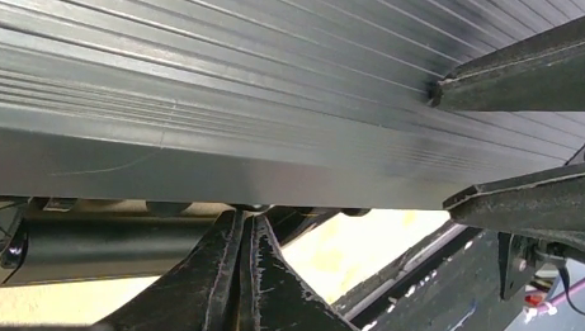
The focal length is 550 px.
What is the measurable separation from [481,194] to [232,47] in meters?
0.058

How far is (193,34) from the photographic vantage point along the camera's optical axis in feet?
0.260

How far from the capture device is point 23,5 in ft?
0.204

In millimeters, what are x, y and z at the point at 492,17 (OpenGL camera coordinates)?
(51, 38, -139)

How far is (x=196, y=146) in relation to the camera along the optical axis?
3.38 inches

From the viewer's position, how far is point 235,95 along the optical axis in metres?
0.088

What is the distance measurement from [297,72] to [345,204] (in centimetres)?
4.4

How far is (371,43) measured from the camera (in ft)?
0.356

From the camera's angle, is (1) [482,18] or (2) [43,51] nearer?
(2) [43,51]

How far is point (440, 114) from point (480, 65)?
2.1cm

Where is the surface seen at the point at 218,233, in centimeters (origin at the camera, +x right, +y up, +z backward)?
(-1.6, -1.5, -12.2)

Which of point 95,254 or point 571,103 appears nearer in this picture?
point 571,103

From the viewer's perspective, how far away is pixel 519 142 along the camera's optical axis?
174mm

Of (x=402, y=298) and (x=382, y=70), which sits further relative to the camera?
(x=402, y=298)

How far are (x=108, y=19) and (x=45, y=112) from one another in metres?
0.014

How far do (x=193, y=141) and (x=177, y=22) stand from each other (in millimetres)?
19

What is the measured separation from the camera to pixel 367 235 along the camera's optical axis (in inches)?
12.29

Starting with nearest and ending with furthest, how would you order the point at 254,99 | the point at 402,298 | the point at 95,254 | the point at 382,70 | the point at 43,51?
the point at 43,51 < the point at 254,99 < the point at 382,70 < the point at 95,254 < the point at 402,298

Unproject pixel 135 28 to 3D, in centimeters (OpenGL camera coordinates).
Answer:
(-2.1, 1.9, -7.3)

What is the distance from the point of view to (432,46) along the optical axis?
0.123 m

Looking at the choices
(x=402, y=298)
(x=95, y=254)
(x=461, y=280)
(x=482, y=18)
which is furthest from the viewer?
(x=461, y=280)

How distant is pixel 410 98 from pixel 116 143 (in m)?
0.071

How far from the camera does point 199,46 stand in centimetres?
8.1
